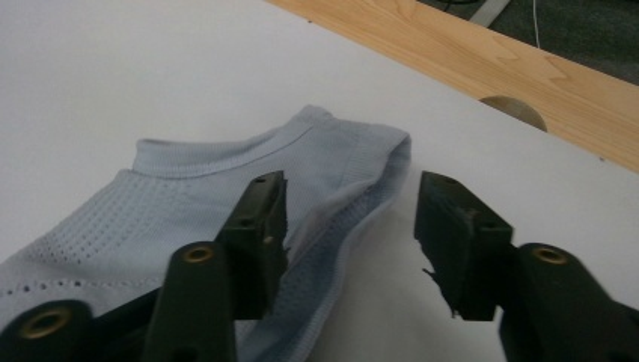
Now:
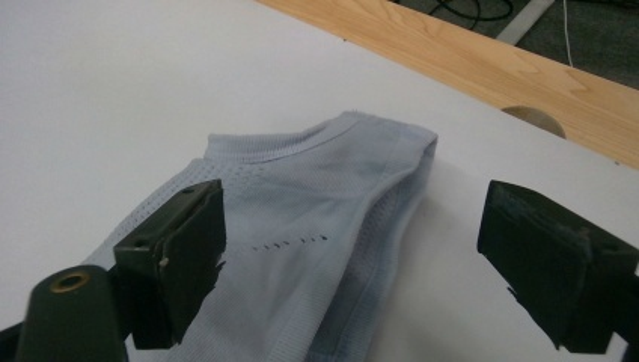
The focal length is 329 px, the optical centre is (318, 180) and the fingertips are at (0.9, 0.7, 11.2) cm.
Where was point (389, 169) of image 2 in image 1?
[347, 182]
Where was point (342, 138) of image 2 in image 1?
[292, 147]
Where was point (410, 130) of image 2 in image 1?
[372, 132]
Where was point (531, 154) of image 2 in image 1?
[512, 150]
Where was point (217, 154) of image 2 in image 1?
[144, 167]
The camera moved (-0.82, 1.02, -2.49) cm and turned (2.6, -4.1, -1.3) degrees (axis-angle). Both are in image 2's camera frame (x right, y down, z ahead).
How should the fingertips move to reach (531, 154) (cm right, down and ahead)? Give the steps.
In image 1: (512, 150)
Lens distortion: small
Without the rotation = (512, 150) rotated by (-2.6, 4.1, 1.3) degrees = (545, 169)
Disparity in y = 169 - 154 = 15 px
Pixels from centre = 169 - 180 = -11 px
Depth = (focal length * move down - pixels from centre * move ahead) / disparity = (329 * 1.02 - (-11) * (-2.49)) / 15 = (335.58 - 27.39) / 15 = 308.19 / 15 = 20.5 cm
Right of the camera = (x - centre x) * depth / focal length = (531 - 318) * 20.5 / 329 = 13.3 cm
Down from the camera = (y - centre y) * depth / focal length = (154 - 180) * 20.5 / 329 = -1.6 cm
From the fingertips = (right, down, depth) - fingertips = (13.3, -1.6, 20.5) - (0.9, 0.7, 11.2) = (12.4, -2.3, 9.3) cm
Would the fingertips close on that exact spot? no
